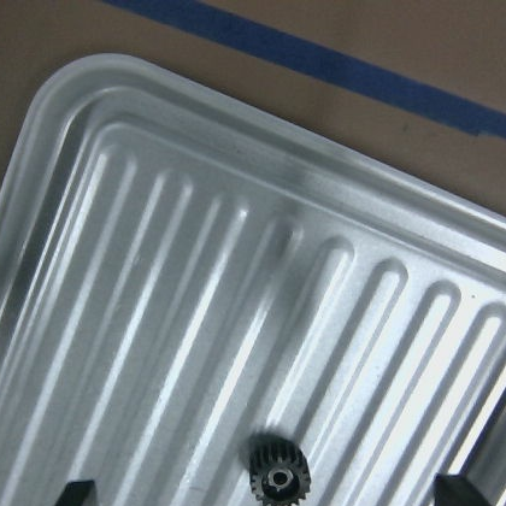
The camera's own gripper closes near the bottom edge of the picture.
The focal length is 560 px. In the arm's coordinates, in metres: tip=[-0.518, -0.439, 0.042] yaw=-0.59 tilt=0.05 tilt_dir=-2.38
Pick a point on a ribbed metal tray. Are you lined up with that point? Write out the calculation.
Ribbed metal tray: pixel (203, 277)
Spot straight below the gripper: (255, 434)
Error right in the picture ≈ -0.018 m
Error up in the picture ≈ 0.058 m
Picture right, in the arm's axes = (cos(yaw), sin(yaw)) = (cos(-0.59), sin(-0.59)) = (0.831, -0.556)
Picture up, in the arm's axes = (-sin(yaw), cos(yaw)) = (0.556, 0.831)
Move = error right · picture right + error up · picture up = -0.018 · (0.831, -0.556) + 0.058 · (0.556, 0.831) = (0.017, 0.058) m
Target = tip + move = (-0.518, -0.439) + (0.017, 0.058) = (-0.501, -0.381) m
Distance to move = √(0.017² + 0.058²) = 0.060 m
Lined up (within 0.02 m)? 0.060 ≥ 0.02, so no
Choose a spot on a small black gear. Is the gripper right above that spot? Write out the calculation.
Small black gear: pixel (281, 481)
Spot straight below the gripper: (255, 434)
Error right in the picture ≈ 0.009 m
Error up in the picture ≈ -0.015 m
Picture right, in the arm's axes = (cos(yaw), sin(yaw)) = (cos(-0.59), sin(-0.59)) = (0.831, -0.556)
Picture up, in the arm's axes = (-sin(yaw), cos(yaw)) = (0.556, 0.831)
Move = error right · picture right + error up · picture up = 0.009 · (0.831, -0.556) + (-0.015) · (0.556, 0.831) = (-0.001, -0.017) m
Target = tip + move = (-0.518, -0.439) + (-0.001, -0.017) = (-0.519, -0.456) m
Distance to move = √((-0.001)² + (-0.017)²) = 0.017 m
Lined up (within 0.02 m)? 0.017 < 0.02, so yes
